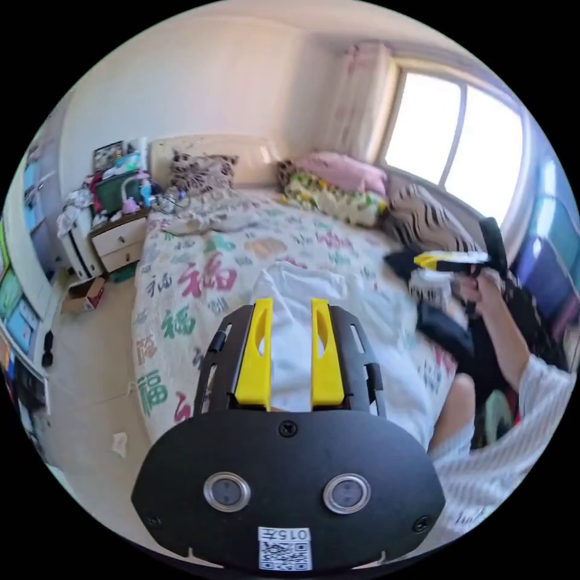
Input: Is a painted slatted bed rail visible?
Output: No
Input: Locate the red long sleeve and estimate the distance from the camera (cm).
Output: This photo doesn't show any red long sleeve.
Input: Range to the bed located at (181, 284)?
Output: Approximately 50.2cm.
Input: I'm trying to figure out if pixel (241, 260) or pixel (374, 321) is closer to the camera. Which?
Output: Pixel (374, 321) is closer.
